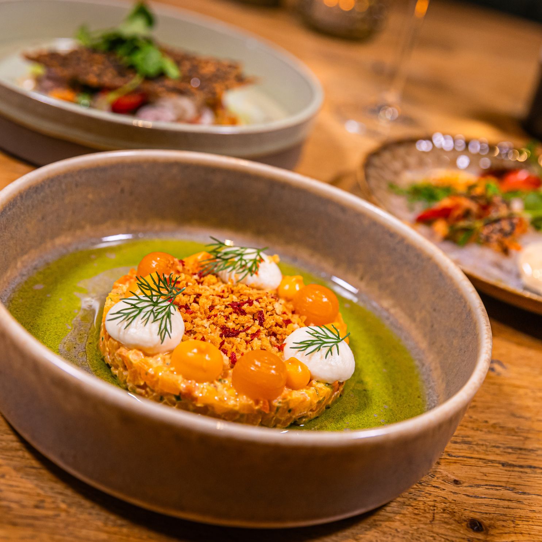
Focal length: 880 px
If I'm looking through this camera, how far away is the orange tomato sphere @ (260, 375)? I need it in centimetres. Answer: I'd estimate 28.0 centimetres.
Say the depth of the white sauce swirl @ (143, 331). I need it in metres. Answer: Roughly 0.290 metres.
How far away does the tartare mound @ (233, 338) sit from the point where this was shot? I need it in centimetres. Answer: About 30.2 centimetres from the camera.
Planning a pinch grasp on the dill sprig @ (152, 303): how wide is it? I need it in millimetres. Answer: 22 millimetres or so.
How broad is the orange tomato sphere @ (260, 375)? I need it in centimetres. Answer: Just about 1.7 centimetres.
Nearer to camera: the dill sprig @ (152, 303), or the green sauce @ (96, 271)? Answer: The dill sprig is in front.
